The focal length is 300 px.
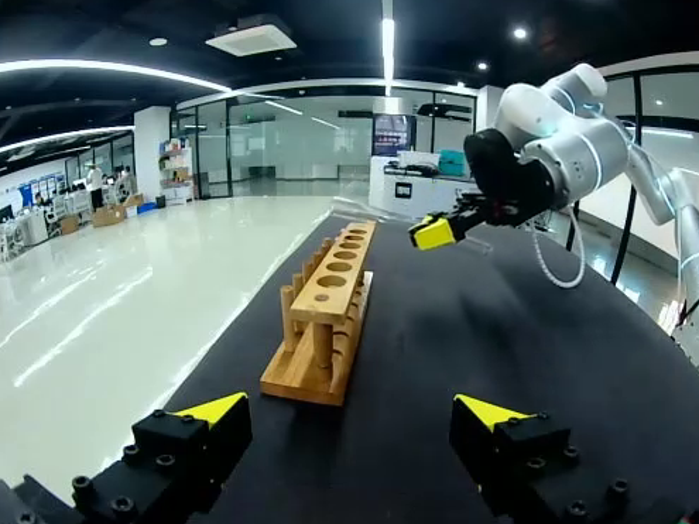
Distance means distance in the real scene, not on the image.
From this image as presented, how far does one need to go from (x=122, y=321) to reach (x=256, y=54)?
4.285 metres

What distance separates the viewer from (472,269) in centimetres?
51.7

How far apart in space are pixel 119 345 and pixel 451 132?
6065 mm

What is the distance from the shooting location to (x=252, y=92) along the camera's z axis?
533.1cm

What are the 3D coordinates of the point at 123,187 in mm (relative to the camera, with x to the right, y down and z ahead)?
(-4728, -1698, 4778)

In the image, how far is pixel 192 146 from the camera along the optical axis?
5.720 metres

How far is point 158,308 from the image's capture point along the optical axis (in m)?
2.067

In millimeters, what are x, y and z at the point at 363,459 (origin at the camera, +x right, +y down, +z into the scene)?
(8, 133, 169)

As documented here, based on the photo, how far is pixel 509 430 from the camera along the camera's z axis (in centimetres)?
7.0

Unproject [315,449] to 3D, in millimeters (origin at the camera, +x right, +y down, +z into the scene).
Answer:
(-25, 130, 177)

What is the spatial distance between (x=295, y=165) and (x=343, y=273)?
6.123m

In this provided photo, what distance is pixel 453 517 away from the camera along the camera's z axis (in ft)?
0.393

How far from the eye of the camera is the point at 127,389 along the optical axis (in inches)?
47.30

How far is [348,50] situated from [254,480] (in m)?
5.114

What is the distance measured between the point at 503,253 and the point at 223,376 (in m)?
0.614

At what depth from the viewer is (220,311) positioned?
6.807ft

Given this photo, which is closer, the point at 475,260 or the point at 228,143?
the point at 475,260

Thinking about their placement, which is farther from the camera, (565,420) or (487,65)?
(487,65)

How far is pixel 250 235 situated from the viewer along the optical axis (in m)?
3.799

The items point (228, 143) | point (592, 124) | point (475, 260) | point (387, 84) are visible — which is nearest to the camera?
point (592, 124)

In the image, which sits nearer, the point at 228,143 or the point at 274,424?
the point at 274,424

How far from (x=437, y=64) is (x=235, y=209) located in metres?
4.333

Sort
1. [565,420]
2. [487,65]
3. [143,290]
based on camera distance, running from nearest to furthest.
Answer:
[565,420] → [143,290] → [487,65]
